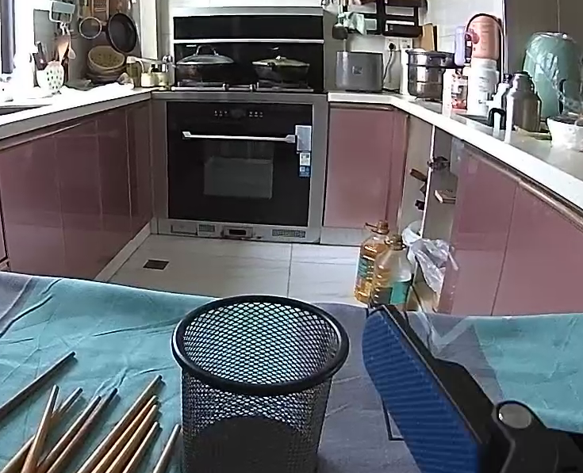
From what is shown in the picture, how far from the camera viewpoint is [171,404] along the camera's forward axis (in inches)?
11.67

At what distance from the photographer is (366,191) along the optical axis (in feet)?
7.78

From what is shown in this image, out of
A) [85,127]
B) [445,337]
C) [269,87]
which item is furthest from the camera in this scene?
[269,87]

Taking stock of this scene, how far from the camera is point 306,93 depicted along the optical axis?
7.241 feet

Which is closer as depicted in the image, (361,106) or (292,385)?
(292,385)

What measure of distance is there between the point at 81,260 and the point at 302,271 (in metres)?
0.97

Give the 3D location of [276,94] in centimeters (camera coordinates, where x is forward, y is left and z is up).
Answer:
(221.0, 5.7, 65.6)

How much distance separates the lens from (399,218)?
7.041 feet

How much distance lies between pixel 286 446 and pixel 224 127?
2168 millimetres

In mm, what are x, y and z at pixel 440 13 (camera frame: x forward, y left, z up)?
(2235, -822, 1088)

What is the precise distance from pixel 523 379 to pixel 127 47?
270.7 centimetres

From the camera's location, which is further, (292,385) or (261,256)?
(261,256)

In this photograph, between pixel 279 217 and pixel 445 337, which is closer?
pixel 445 337

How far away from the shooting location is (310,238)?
2.46 m

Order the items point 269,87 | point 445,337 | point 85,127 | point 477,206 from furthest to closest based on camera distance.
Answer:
point 269,87, point 85,127, point 477,206, point 445,337

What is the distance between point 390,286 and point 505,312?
82.3 centimetres

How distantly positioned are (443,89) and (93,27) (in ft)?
6.14

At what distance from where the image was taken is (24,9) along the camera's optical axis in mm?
1870

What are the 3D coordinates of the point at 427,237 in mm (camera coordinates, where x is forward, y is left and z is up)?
(1721, -498, -12)

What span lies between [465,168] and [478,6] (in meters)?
0.90

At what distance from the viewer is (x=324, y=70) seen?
2492 mm

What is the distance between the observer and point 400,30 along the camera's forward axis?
2.52 meters

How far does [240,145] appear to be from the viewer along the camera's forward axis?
2301 mm
